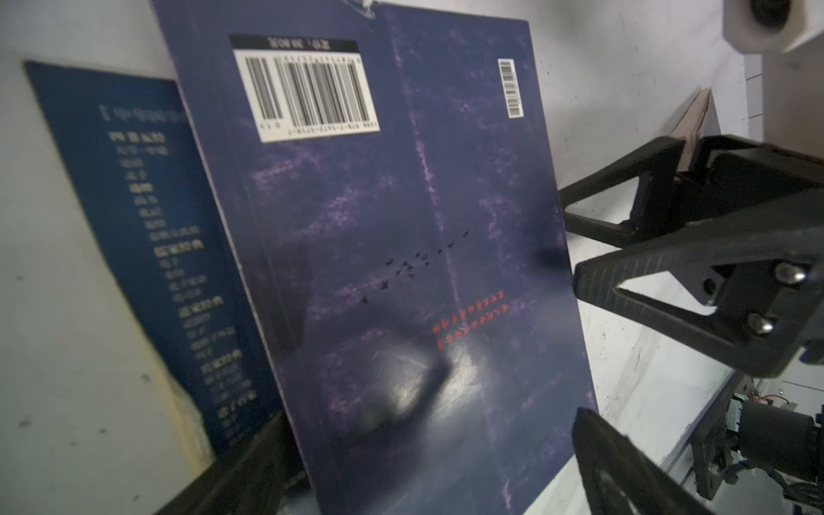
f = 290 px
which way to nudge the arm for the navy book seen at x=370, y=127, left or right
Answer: left
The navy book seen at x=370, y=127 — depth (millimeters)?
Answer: 98
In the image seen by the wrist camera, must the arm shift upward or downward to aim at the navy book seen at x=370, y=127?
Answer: up
